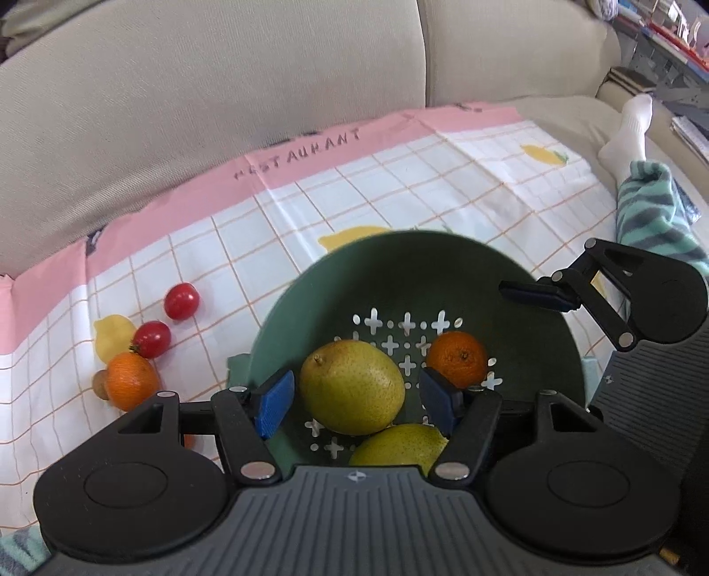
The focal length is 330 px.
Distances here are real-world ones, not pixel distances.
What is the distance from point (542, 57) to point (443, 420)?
808 mm

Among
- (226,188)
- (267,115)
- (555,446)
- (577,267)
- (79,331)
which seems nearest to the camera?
(555,446)

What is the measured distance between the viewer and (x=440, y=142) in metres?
0.377

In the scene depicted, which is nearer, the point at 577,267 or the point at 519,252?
the point at 577,267

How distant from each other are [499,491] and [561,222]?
0.359m

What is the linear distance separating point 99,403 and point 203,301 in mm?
135

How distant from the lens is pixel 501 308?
216mm

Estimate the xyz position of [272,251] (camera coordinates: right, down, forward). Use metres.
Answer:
(-0.074, -0.040, 0.285)

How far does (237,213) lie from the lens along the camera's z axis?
1.016 ft

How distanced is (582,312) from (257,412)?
0.970 feet

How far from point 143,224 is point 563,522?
0.394m

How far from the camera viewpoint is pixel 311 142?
0.378 metres

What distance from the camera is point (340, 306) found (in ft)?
0.747

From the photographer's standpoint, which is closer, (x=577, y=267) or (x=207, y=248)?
(x=577, y=267)

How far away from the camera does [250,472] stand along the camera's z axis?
0.196 feet

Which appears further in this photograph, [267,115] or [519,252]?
[267,115]

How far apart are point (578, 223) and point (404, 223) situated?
0.230m

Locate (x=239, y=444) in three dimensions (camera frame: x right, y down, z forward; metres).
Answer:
(-0.028, 0.035, 0.069)

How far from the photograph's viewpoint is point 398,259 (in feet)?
0.707

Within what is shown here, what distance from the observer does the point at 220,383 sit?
22.8 cm

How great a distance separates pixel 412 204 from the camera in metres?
0.321

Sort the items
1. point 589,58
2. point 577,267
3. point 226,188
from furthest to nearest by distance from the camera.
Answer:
1. point 589,58
2. point 226,188
3. point 577,267

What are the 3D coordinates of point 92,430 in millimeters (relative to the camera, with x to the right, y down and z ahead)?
(-222, 113, 195)
